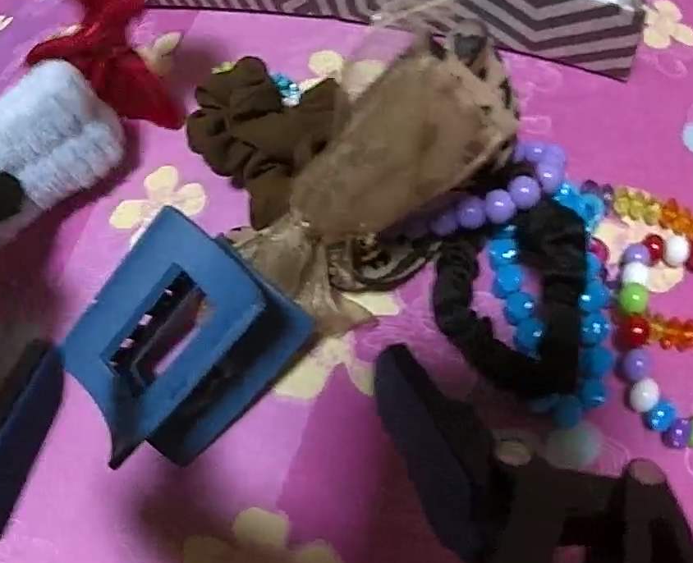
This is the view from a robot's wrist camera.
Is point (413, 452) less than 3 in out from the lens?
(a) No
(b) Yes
a
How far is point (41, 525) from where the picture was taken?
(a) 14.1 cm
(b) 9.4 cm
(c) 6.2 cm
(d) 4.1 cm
a
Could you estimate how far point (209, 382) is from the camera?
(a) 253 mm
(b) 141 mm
b
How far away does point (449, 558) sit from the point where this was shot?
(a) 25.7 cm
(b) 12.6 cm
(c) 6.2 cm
b
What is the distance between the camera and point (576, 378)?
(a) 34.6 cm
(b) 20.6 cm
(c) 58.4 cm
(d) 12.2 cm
d
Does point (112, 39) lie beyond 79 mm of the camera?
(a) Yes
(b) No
a
